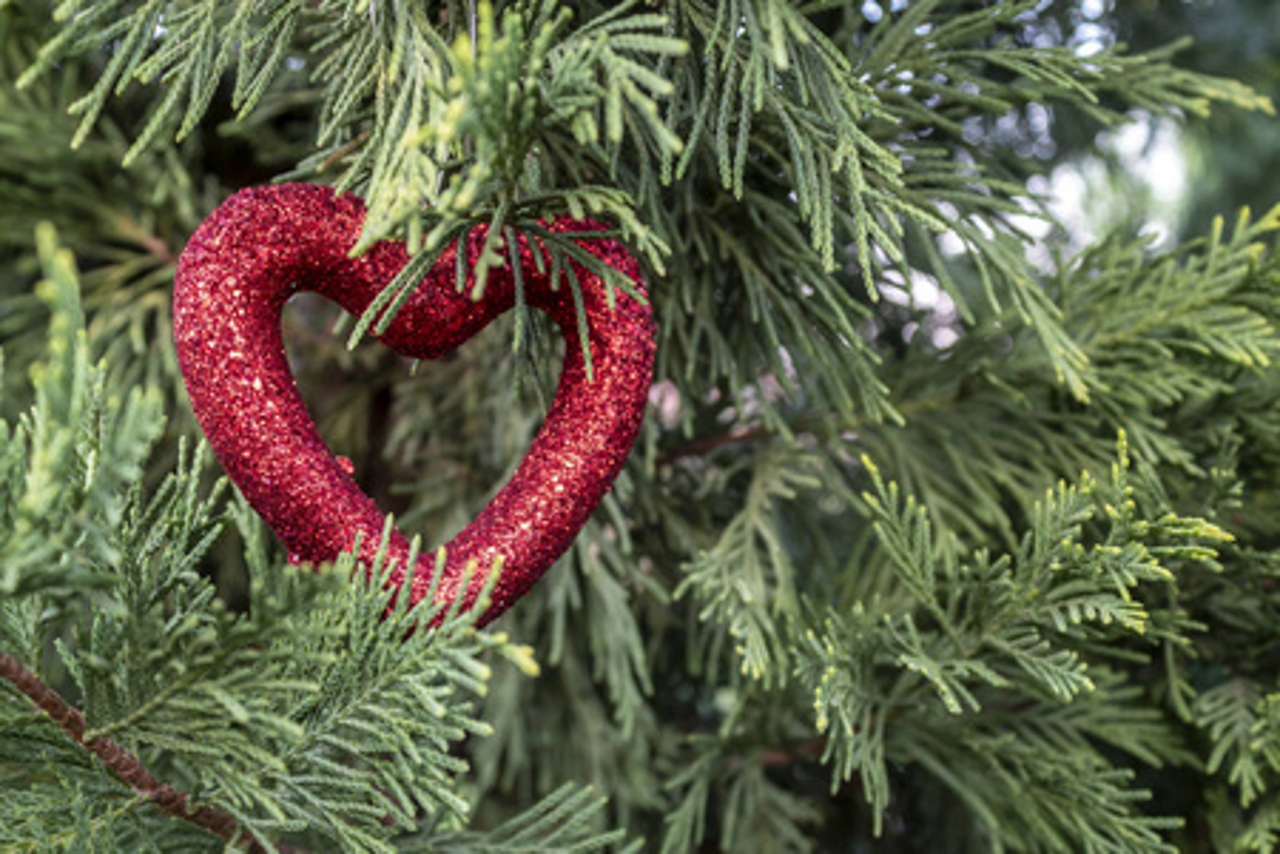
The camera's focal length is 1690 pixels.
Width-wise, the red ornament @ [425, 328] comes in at 10 cm.
